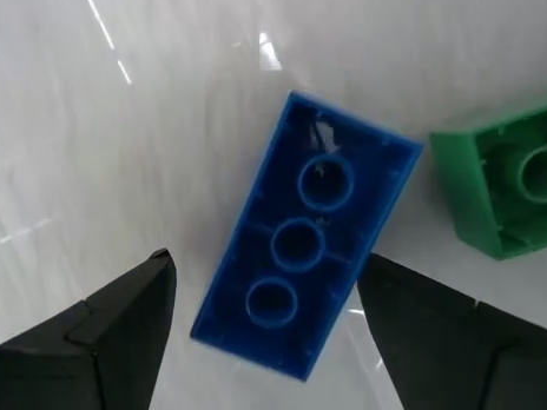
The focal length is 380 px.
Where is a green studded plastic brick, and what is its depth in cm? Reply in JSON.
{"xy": [522, 167], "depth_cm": 8.1}
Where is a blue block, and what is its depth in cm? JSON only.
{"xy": [340, 163], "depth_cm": 8.6}
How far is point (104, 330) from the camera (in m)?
0.063
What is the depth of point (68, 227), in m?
0.114
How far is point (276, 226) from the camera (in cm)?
9.3
